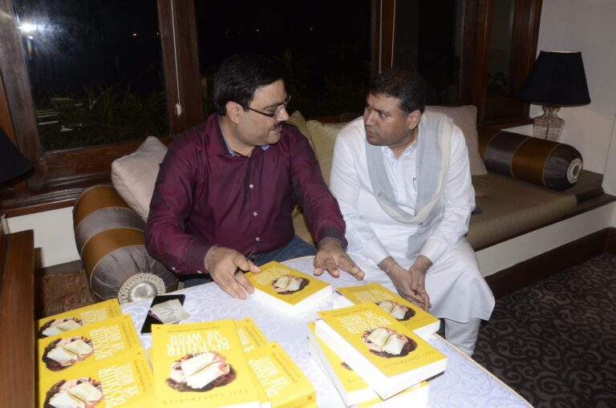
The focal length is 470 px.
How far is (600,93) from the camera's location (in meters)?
3.11

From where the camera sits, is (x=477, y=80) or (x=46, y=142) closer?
(x=46, y=142)

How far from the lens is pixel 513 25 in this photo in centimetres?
342

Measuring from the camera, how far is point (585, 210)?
9.17ft

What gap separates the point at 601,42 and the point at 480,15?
79 cm

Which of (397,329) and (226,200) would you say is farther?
(226,200)

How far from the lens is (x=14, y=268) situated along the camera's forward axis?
3.42ft

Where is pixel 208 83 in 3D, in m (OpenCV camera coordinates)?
(-0.52, -0.63, 2.43)

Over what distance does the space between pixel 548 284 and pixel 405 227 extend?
4.28 feet

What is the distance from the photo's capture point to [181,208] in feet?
5.12

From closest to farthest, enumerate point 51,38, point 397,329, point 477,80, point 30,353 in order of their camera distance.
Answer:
point 30,353, point 397,329, point 51,38, point 477,80

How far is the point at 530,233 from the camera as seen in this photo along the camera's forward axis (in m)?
2.57

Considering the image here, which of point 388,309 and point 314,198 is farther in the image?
point 314,198

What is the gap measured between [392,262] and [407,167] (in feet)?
1.22

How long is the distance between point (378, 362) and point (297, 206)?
4.98 feet

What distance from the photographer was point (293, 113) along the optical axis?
2543 millimetres

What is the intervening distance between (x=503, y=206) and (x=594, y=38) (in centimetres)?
153

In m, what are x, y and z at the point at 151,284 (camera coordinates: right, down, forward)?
(-0.52, 0.27, 1.55)

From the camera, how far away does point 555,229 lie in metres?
2.71

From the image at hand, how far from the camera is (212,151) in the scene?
1.64 m

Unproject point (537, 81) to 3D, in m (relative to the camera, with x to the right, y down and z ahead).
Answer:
(1.48, -0.79, 3.01)

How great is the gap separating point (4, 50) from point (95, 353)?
5.21ft

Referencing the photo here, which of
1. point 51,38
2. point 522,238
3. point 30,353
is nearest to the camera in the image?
point 30,353
